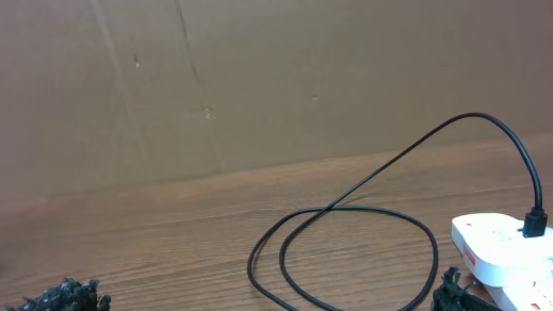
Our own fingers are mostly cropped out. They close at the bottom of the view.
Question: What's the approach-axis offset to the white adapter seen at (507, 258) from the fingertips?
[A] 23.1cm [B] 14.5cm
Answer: [B] 14.5cm

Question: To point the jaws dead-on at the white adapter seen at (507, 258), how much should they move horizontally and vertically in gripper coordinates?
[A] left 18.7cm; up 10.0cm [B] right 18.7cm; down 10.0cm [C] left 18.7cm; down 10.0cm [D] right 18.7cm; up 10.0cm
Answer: [B] right 18.7cm; down 10.0cm

